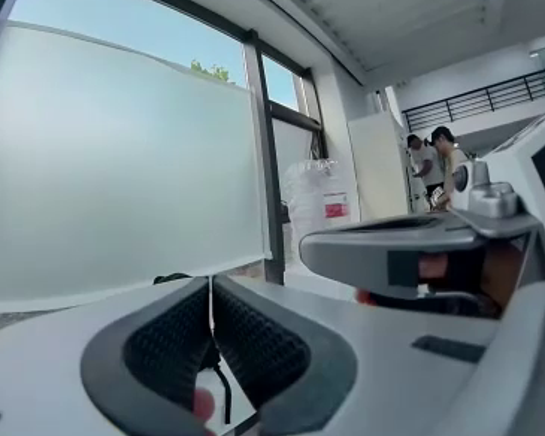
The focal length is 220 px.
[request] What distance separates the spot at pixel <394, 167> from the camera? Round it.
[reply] 2.03 m.
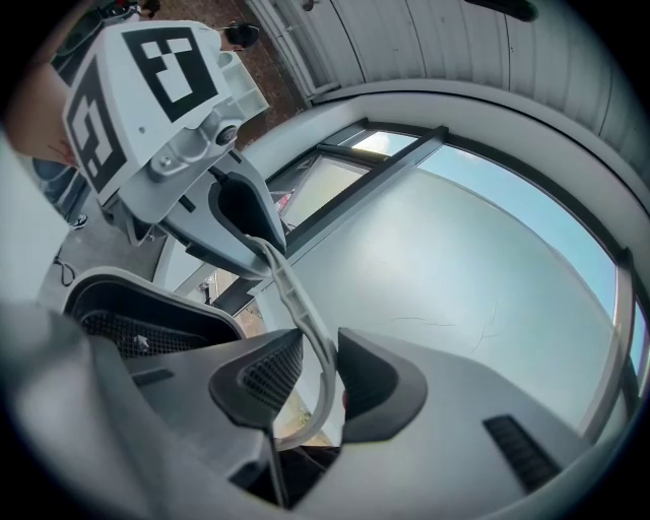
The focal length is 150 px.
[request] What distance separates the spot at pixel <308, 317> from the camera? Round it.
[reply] 0.11 m.
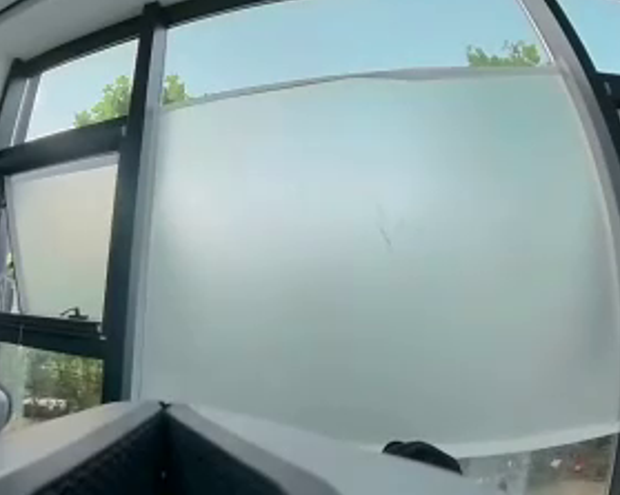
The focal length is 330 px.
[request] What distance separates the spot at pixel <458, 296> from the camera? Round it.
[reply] 1.06 m.
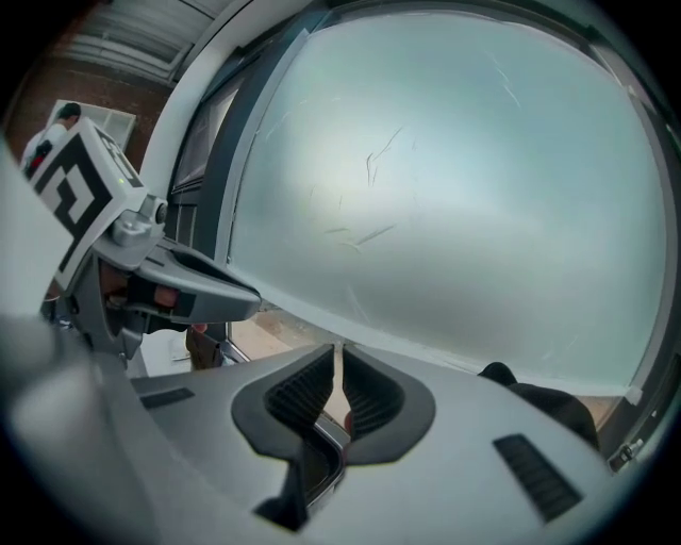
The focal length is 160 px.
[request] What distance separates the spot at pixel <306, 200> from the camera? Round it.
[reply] 0.37 m.
